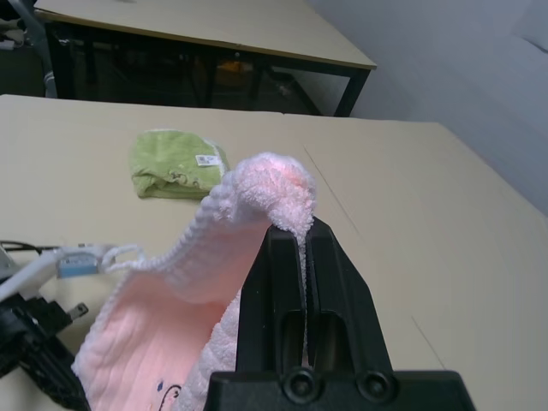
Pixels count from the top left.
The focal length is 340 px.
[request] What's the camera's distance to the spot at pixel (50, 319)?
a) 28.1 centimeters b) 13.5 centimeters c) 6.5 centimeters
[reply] a
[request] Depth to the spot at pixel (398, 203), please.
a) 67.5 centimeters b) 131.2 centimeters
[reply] a
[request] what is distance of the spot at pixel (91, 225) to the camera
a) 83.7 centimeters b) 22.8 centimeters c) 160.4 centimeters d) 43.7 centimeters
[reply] d
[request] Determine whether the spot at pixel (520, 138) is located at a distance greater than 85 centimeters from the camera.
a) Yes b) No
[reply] a
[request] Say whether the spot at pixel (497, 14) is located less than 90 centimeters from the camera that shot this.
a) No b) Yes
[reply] a
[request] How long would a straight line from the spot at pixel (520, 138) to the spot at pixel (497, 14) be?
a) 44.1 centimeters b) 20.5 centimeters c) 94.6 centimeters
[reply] a
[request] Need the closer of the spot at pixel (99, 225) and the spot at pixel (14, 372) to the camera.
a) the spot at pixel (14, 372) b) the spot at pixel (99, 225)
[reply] a
